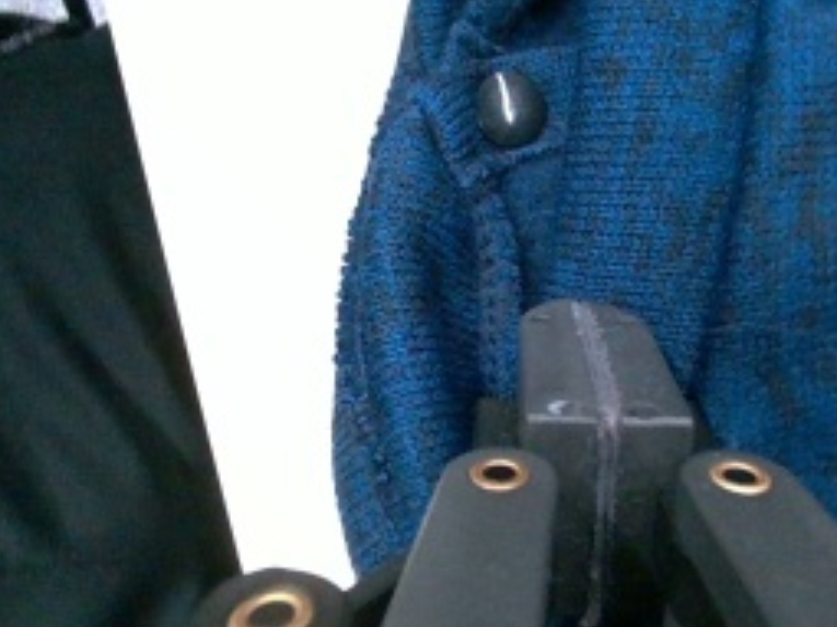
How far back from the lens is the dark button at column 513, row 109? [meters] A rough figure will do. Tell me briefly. Approximately 0.13 meters.
